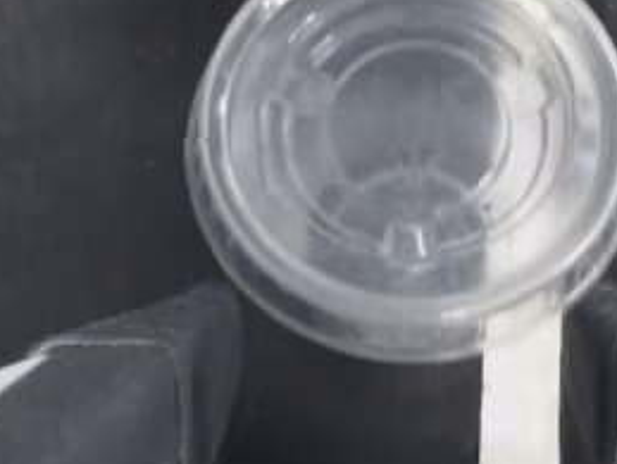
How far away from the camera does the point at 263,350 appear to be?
17.8cm

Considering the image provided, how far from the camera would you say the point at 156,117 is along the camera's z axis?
190 mm

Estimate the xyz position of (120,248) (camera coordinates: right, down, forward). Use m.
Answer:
(-0.022, 0.002, 0.183)

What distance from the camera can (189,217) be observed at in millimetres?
185

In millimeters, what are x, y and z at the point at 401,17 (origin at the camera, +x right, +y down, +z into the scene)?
(10, -23, 164)

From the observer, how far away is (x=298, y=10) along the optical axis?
0.542 feet

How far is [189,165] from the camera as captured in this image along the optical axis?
185 mm

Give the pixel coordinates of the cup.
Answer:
(413, 146)

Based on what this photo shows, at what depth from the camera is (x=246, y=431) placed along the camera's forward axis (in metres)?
0.175

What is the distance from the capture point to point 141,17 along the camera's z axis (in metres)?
0.195

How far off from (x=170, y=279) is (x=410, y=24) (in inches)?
1.70

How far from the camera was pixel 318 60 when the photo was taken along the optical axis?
6.42 inches
